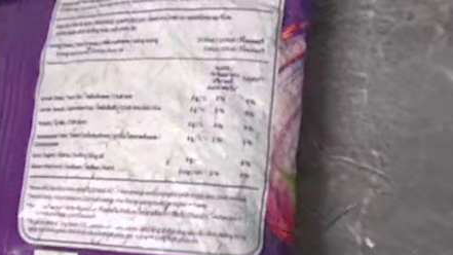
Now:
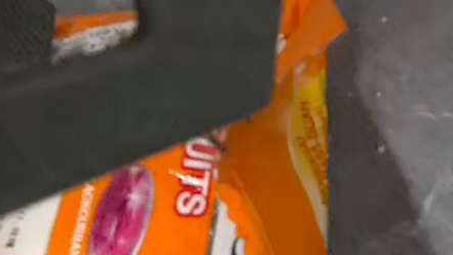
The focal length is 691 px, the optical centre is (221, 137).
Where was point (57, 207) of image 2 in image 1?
out of view
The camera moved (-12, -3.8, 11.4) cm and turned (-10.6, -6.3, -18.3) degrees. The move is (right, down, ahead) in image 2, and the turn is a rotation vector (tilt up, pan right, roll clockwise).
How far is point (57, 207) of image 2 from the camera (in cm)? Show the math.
In image 1: out of view, so can't triangulate
Estimated depth ≈ 12.7 cm
